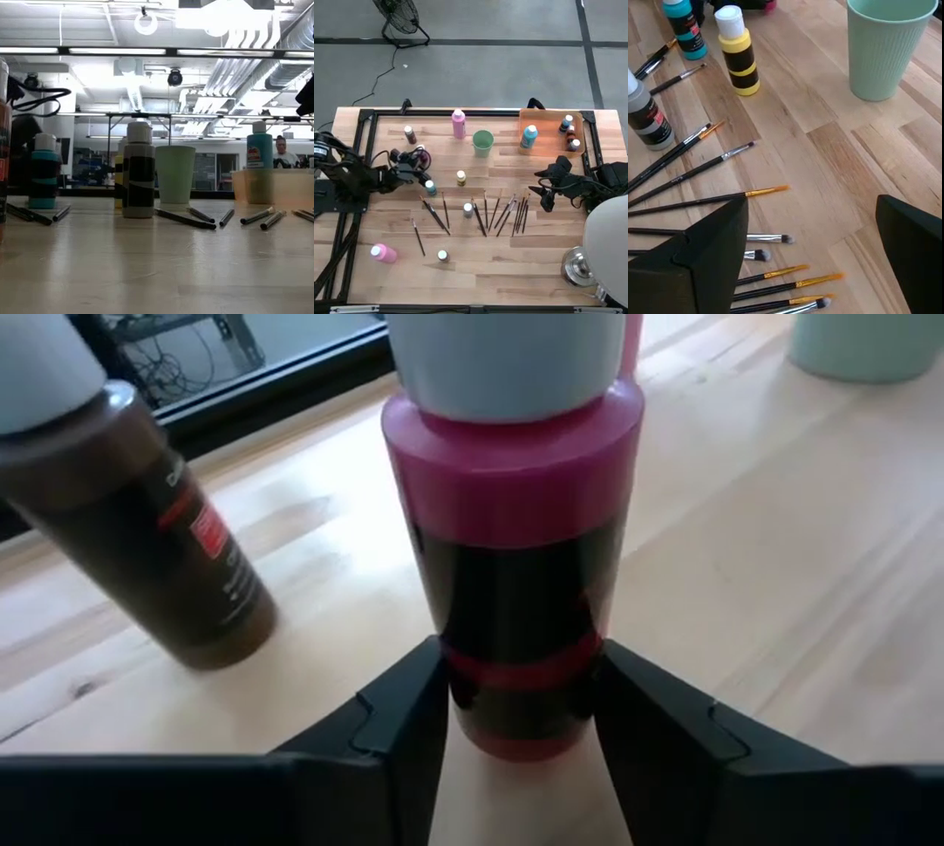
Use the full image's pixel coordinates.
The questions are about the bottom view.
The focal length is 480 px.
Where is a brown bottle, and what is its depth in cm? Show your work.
Location: (148, 536)
Edges: (61, 550), (168, 442)
Size in the image = √((168 - 61)² + (550 - 442)²) = 152 px
True size ≈ 3.5 cm
Distance from the camera = focal length · true size / size in the image = 480 · 3.5 / 152 = 11.1 cm
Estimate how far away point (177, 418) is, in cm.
23.2
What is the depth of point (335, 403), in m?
0.272
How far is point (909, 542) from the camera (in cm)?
16.0
